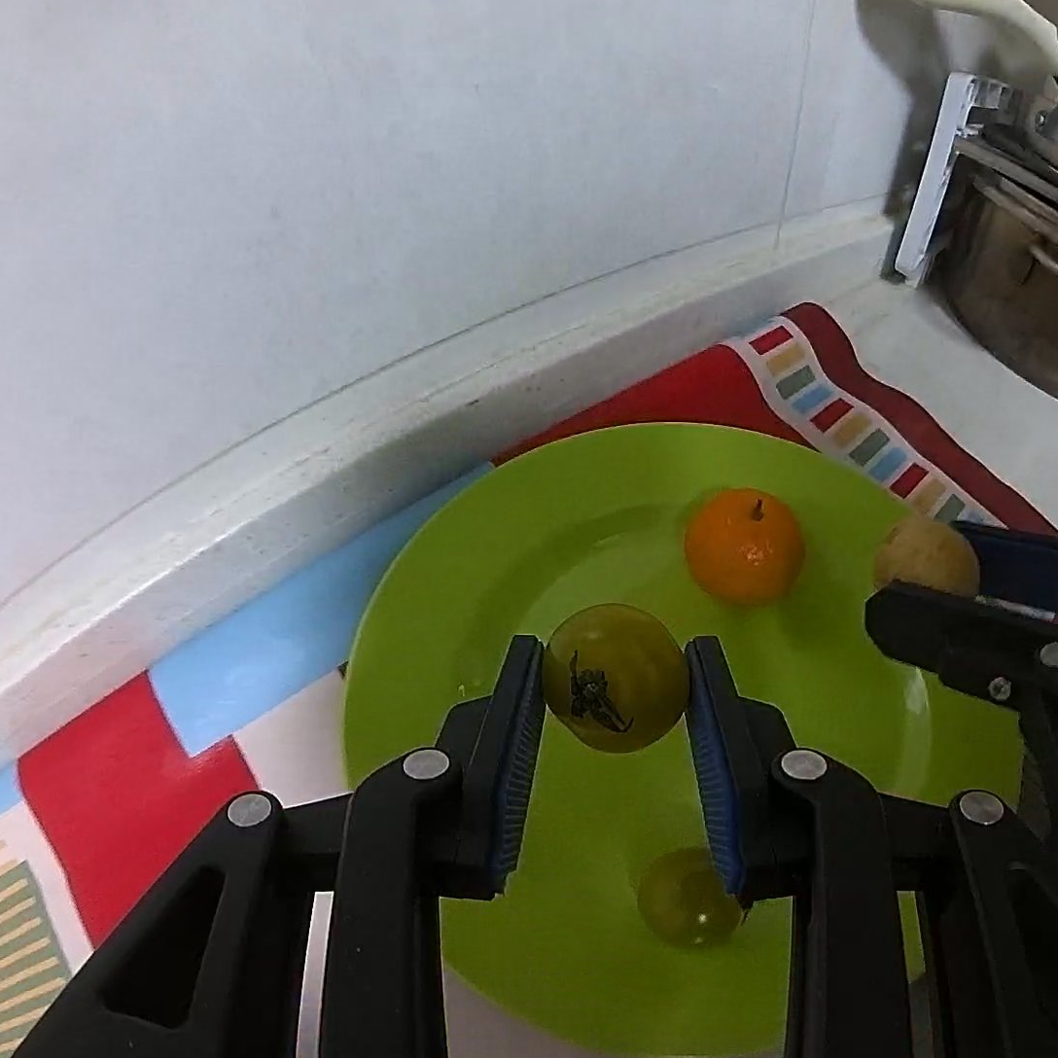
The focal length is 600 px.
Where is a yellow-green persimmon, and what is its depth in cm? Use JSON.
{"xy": [615, 676], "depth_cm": 10.6}
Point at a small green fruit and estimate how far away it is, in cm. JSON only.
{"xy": [686, 908], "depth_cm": 12.2}
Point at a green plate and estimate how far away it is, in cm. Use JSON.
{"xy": [446, 560], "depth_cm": 19.7}
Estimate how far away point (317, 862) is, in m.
0.064
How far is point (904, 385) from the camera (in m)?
0.304
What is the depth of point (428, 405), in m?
0.209
